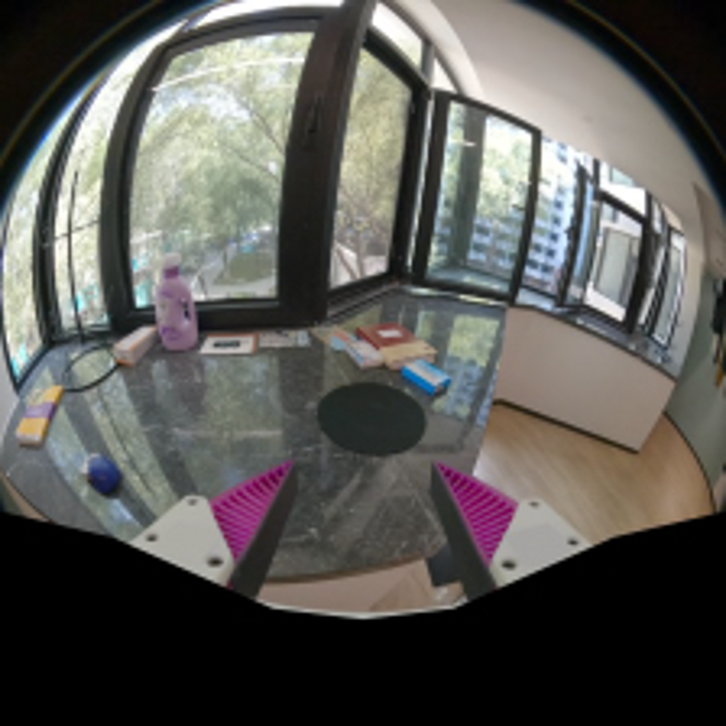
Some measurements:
| camera range to the pink bottle at pixel [176, 309] | 25.0 inches |
| depth to the point at [354, 137] | 29.9 inches |
| the point at [166, 374] depth (from camera) | 23.1 inches |
| the point at [335, 348] observed depth | 31.3 inches |
| the point at [597, 280] distance from lens | 61.5 inches |
| the point at [361, 442] distance to camera | 19.6 inches |
